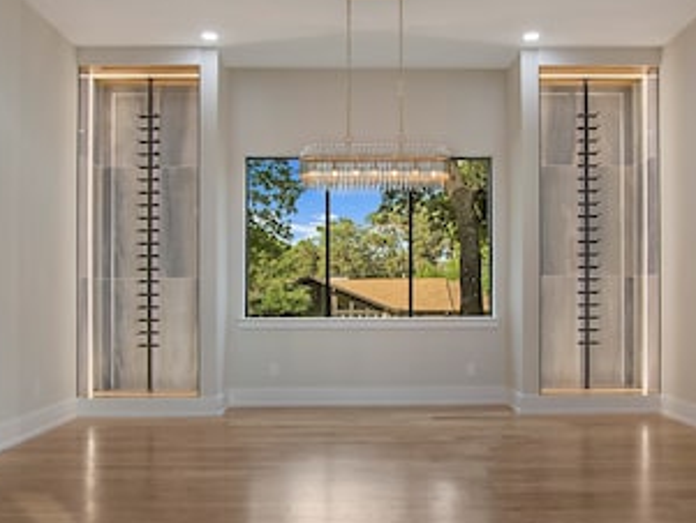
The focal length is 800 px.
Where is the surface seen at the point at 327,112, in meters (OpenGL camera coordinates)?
(-0.22, 1.63, -8.87)

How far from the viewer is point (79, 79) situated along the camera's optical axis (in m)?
8.32

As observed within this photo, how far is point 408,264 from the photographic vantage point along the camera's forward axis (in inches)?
356

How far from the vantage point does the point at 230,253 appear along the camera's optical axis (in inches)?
347

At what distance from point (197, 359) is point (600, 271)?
429 centimetres

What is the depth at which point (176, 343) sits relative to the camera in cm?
832

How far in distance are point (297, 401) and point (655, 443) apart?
12.6 feet

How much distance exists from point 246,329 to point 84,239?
6.27ft

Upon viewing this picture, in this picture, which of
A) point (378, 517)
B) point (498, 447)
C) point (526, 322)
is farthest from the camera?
point (526, 322)

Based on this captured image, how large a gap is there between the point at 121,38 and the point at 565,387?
566cm

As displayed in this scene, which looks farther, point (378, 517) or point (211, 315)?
point (211, 315)

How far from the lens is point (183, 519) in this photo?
4.16m

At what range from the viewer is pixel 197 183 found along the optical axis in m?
8.31

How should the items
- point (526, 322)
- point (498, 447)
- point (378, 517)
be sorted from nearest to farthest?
point (378, 517), point (498, 447), point (526, 322)

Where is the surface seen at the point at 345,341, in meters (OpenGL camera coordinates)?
(-0.02, -0.88, -8.74)

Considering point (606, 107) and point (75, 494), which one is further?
point (606, 107)

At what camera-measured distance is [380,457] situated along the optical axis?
5744 mm

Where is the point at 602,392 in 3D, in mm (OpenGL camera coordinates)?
(2631, -1352, -8144)

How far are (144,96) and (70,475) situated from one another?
451 centimetres

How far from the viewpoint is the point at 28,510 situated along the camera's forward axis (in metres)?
4.39

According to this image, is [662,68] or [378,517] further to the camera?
[662,68]

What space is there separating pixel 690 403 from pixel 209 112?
540 centimetres

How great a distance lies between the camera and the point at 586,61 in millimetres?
8071
